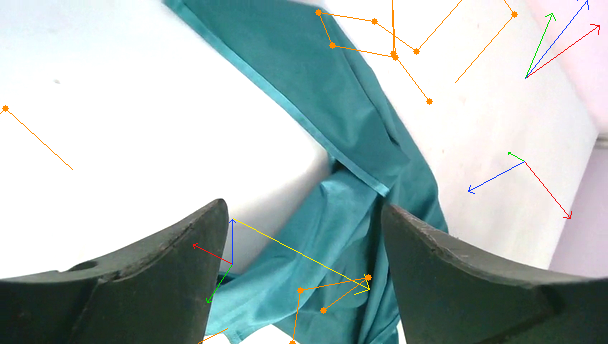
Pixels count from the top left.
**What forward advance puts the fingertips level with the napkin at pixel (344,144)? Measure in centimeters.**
11.7 centimeters.

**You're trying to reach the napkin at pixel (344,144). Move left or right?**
Right.

